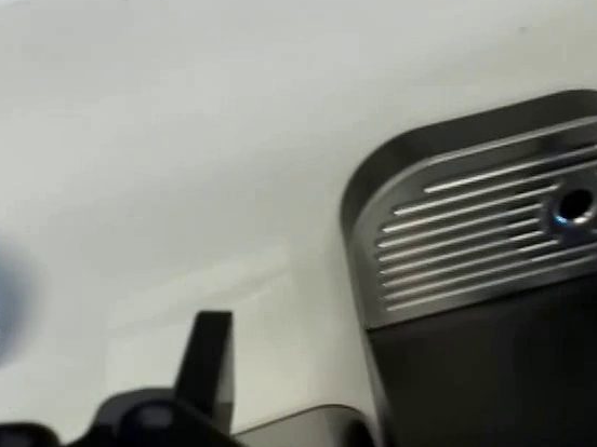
1. Does the point at x=371, y=225 or the point at x=84, y=384 sit farther from the camera?
the point at x=84, y=384
2. Does the point at x=158, y=441 or the point at x=471, y=67 sit farther from the camera?
the point at x=471, y=67
3. the camera and the point at x=471, y=53 less than 200 mm apart? Return a boolean.
false
4. Now find how far the point at x=84, y=384 is from the point at x=158, y=441.
approx. 476 mm
